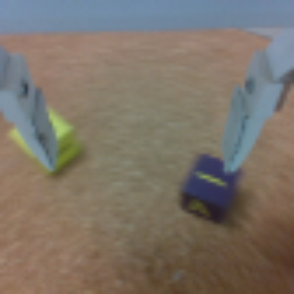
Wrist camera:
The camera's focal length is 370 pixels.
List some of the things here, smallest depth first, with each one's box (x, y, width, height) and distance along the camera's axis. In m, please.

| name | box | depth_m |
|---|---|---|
| dark purple cube | [182, 154, 60, 66] | 0.259 |
| yellow block | [7, 108, 73, 67] | 0.311 |

